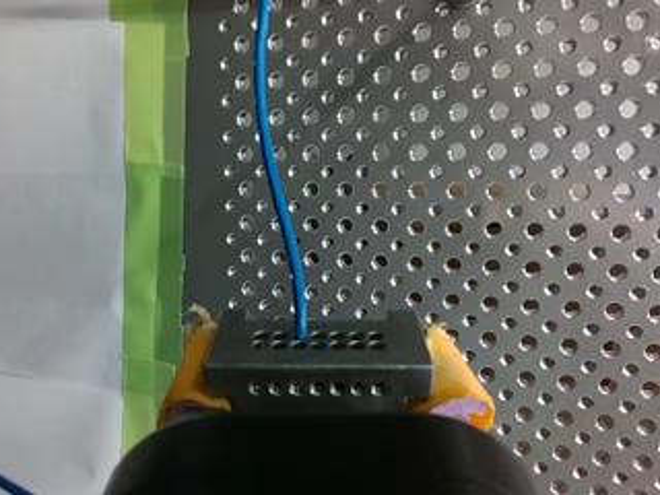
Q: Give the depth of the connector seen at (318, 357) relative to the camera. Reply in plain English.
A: From the viewpoint of this photo, the connector seen at (318, 357) is 0.111 meters away.
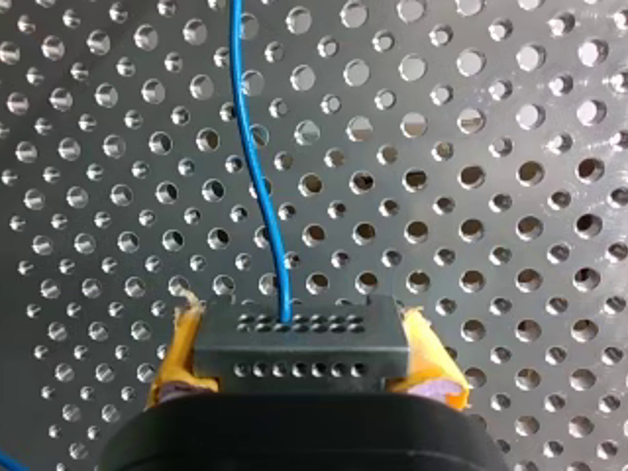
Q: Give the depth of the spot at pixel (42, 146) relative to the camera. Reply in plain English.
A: From the viewpoint of this photo, the spot at pixel (42, 146) is 0.245 meters away.
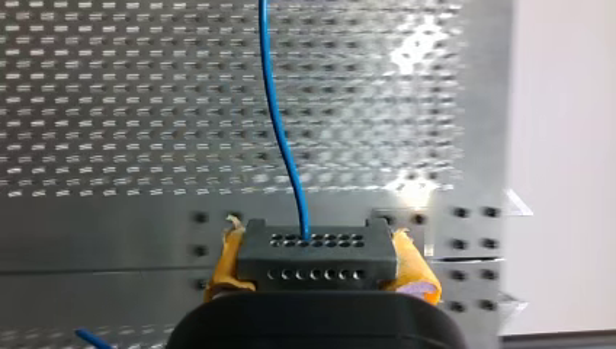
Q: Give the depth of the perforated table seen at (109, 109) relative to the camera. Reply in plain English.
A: From the viewpoint of this photo, the perforated table seen at (109, 109) is 0.381 meters away.
